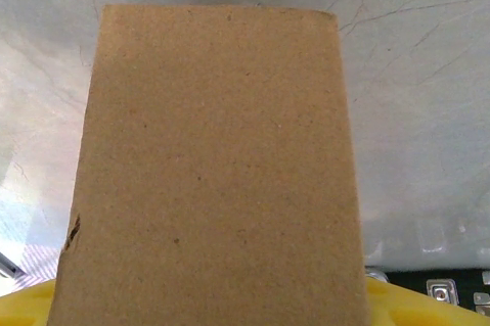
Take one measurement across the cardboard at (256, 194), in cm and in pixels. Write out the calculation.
Actual size ~ 4.6 cm
Edges: (74, 194), (356, 194)
Size in the image = 356 - 74 = 282 px
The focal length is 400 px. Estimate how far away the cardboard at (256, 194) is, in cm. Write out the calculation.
Distance from the camera = focal length * actual size / size in the image = 400 * 4.6 / 282 = 6.5 cm
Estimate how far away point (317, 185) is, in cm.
6.5
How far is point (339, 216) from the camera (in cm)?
6.4
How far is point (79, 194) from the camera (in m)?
0.066
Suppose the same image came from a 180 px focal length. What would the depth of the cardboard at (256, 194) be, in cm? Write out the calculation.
Distance from the camera = focal length * actual size / size in the image = 180 * 4.6 / 282 = 2.9 cm
